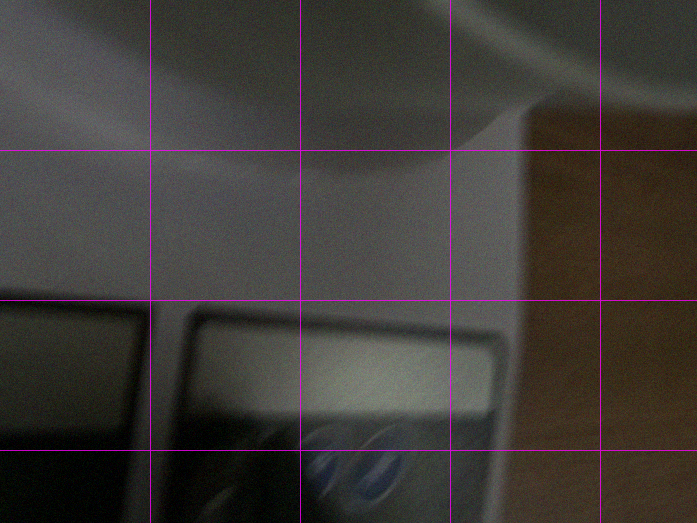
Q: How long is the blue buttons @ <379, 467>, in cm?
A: 1.5 cm or so.
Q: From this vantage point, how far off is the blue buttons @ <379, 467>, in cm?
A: It's about 11.5 cm away.
